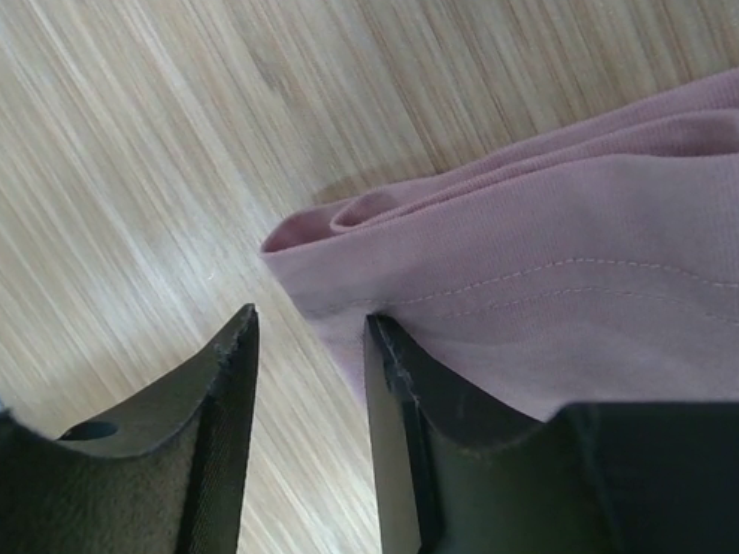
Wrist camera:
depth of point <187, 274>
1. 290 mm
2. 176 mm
2.
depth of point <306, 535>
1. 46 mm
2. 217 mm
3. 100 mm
2.
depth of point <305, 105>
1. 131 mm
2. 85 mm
1.
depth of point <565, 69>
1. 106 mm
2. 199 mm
1.
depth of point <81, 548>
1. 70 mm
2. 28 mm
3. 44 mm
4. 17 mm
3.
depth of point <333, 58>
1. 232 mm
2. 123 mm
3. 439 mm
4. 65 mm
2.
